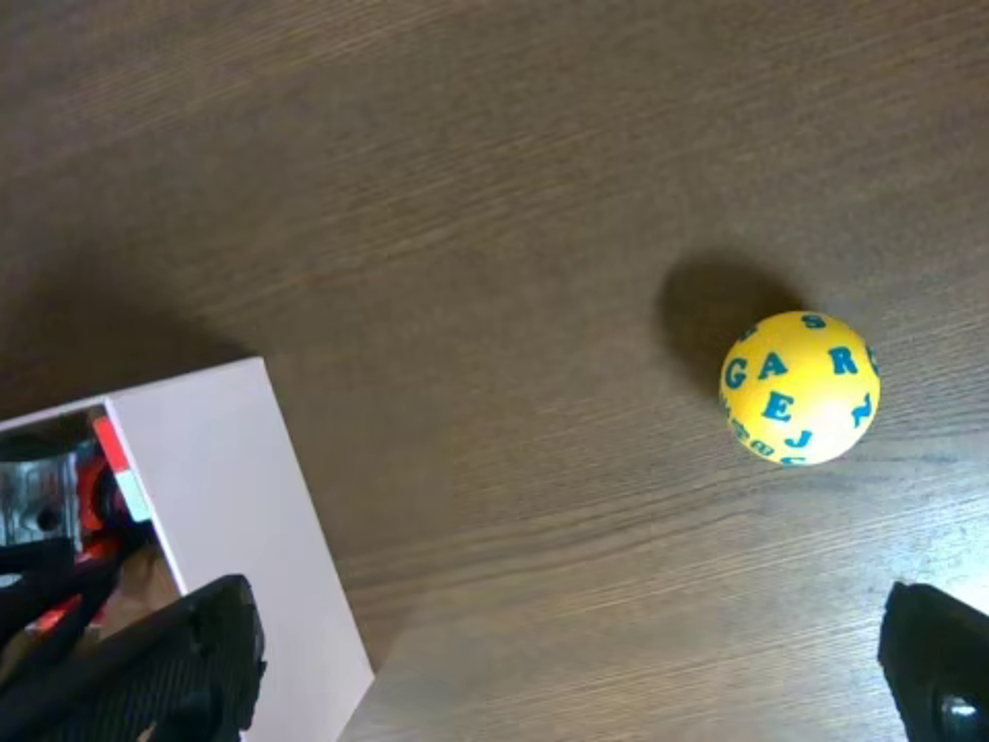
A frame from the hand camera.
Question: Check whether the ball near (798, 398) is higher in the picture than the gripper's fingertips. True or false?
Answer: True

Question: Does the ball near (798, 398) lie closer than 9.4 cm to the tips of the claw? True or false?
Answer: False

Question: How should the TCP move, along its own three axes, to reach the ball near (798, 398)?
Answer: Right by 8.5 cm / down by 4.8 cm / forward by 16.2 cm

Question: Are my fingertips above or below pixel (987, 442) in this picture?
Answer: Below

